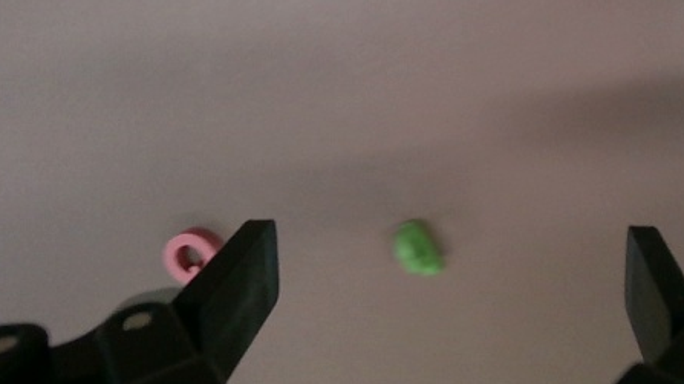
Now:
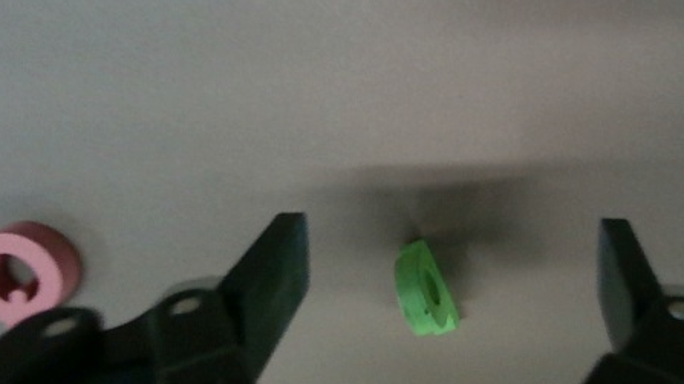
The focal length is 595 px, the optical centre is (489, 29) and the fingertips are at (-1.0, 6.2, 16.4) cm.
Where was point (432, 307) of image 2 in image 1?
[418, 257]
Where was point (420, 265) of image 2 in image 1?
[409, 234]
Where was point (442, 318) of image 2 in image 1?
[427, 264]
